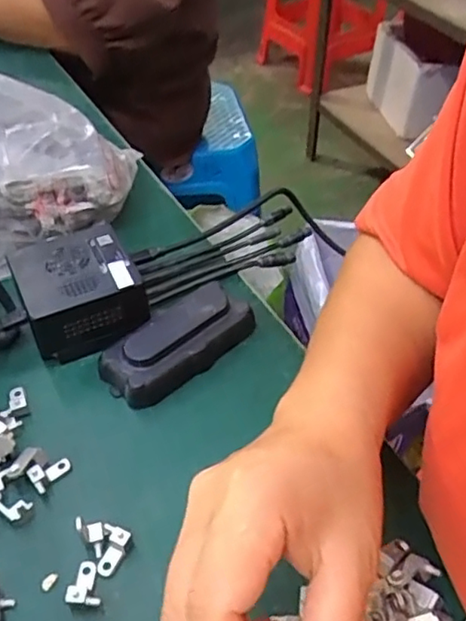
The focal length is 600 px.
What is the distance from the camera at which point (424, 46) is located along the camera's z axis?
1.233 meters

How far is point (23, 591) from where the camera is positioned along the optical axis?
30.7 centimetres

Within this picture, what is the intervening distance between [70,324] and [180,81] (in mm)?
577

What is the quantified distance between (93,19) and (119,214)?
29.0 centimetres

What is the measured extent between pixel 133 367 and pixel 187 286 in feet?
0.313

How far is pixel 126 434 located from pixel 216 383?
0.067 metres

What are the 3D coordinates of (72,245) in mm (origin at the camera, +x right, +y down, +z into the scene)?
(-112, -46, 422)

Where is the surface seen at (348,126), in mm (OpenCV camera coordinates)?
(281, -445, 1456)

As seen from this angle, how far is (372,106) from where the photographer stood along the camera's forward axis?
149.0 centimetres

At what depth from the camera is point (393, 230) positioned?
0.332 metres

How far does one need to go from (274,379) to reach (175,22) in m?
0.554

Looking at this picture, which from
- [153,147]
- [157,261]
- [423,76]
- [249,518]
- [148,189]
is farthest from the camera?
[423,76]

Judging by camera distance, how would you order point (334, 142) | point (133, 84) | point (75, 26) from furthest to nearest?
1. point (334, 142)
2. point (133, 84)
3. point (75, 26)

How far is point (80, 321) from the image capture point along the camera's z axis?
1.294ft

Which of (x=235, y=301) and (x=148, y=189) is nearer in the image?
(x=235, y=301)

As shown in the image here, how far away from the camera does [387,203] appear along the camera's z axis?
34.5 centimetres

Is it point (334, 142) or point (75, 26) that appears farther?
point (334, 142)

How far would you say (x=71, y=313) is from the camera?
387 mm

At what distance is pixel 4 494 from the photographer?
33.9 cm

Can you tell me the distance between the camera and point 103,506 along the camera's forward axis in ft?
1.108

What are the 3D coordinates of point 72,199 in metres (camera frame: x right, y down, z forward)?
(-0.123, -0.085, 0.462)

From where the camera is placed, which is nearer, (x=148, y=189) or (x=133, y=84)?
(x=148, y=189)

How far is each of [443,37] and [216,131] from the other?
575mm
